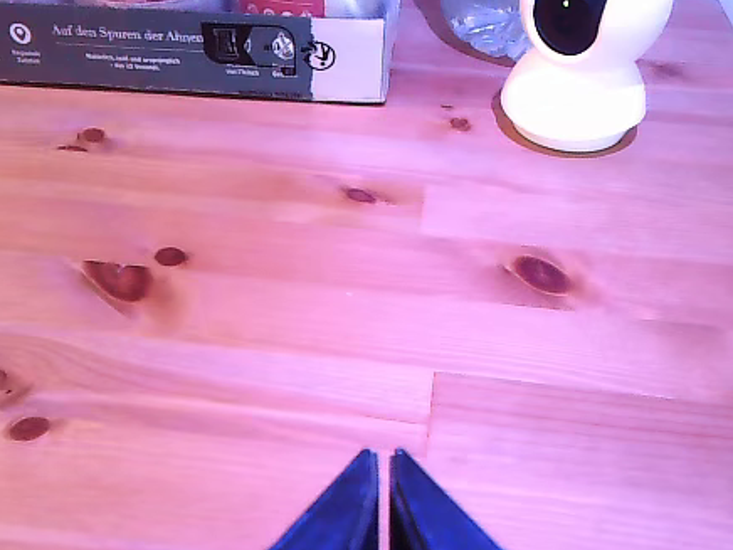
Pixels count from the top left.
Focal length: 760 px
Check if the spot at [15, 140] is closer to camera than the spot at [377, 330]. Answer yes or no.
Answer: No.
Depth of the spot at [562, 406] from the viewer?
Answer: About 31 centimetres.
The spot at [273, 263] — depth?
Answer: About 37 centimetres.
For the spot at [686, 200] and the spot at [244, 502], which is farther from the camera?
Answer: The spot at [686, 200].
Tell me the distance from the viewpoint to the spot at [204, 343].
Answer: About 33 centimetres.
